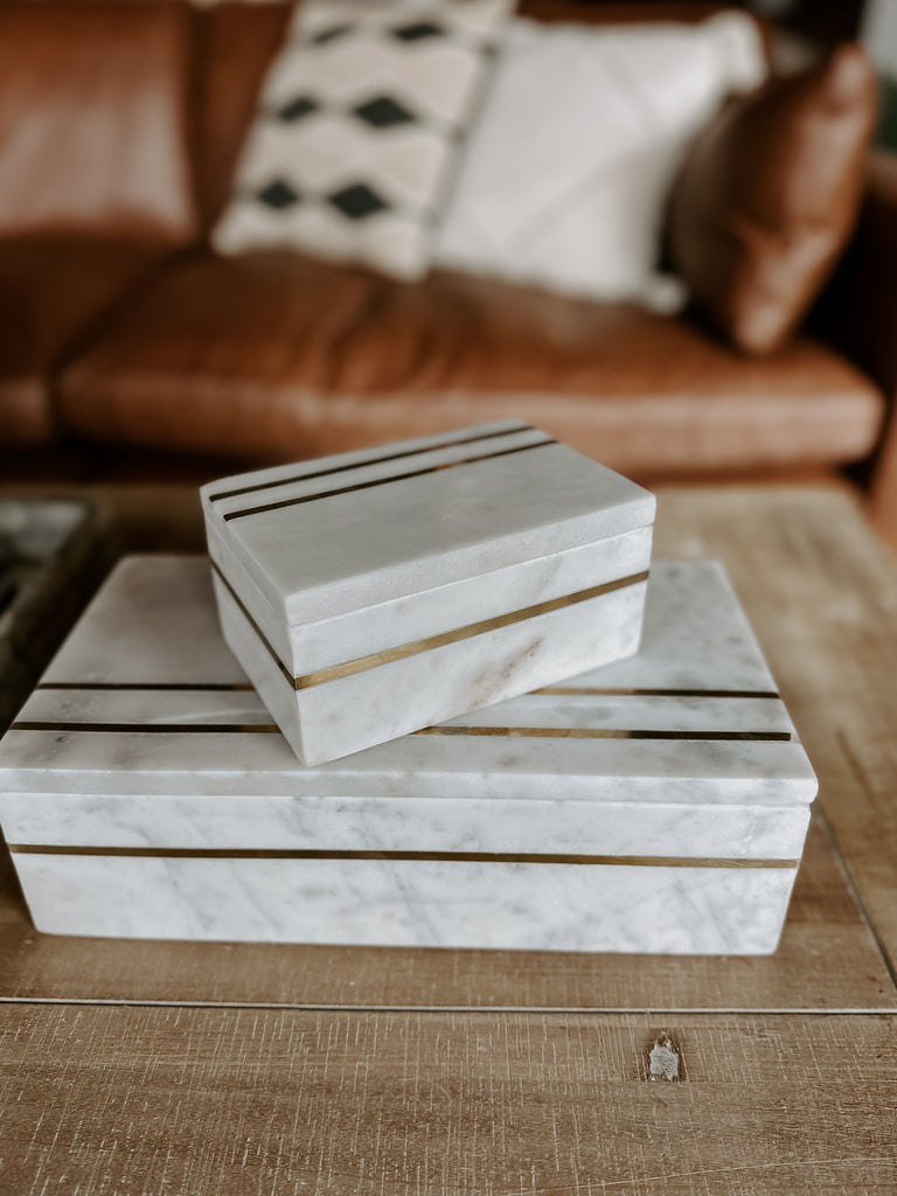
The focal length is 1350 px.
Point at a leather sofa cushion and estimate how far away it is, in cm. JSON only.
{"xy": [447, 371], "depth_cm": 106.1}
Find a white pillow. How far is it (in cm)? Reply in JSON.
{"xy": [589, 151], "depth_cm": 123.5}
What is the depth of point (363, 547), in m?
0.579
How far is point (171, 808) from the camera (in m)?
0.589
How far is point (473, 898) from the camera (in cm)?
60.6
